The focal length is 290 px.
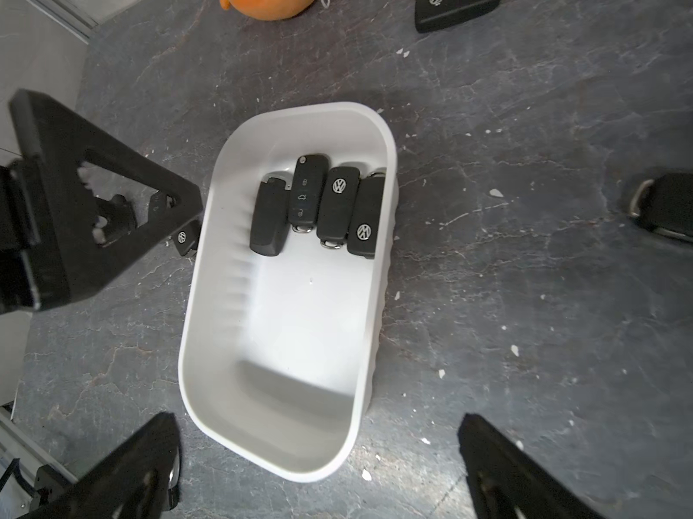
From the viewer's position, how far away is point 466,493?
0.682 feet

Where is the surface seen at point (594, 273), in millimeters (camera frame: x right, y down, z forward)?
(157, 9, 201)

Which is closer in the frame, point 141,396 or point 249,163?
point 249,163

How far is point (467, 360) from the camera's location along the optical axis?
0.22m

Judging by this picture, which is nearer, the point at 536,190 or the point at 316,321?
the point at 536,190

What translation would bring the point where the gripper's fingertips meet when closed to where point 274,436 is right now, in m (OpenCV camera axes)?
(-0.052, 0.084, 0.139)

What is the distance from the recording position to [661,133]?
199mm

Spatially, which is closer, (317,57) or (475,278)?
(475,278)

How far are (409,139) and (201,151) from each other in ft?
0.86

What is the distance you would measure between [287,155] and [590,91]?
0.759 feet

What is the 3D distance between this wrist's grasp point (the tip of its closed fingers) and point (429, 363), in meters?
0.15

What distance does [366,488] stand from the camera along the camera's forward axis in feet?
0.76

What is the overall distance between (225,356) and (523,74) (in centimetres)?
32.8

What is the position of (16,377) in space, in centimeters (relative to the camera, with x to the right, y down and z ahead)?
(-64.1, 21.5, 50.9)

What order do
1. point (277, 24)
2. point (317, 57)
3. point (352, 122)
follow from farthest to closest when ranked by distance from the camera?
point (277, 24), point (317, 57), point (352, 122)

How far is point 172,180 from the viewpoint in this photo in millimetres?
147

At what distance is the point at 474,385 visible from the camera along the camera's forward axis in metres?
0.22

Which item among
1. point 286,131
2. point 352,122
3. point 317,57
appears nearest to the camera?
point 352,122

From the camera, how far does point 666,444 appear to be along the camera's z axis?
179 millimetres

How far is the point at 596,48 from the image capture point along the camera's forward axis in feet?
0.71

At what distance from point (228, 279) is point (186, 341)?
0.199 ft

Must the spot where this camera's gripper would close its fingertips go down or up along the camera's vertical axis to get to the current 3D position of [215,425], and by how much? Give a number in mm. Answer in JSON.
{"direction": "down", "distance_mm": 73}

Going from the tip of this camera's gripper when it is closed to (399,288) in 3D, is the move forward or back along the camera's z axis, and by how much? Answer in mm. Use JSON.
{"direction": "forward", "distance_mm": 149}

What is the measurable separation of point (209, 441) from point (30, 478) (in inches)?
14.97

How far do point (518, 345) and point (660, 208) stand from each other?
0.349 ft

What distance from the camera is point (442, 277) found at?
0.23m

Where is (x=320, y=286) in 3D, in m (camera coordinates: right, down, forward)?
(-0.025, 0.023, 0.265)
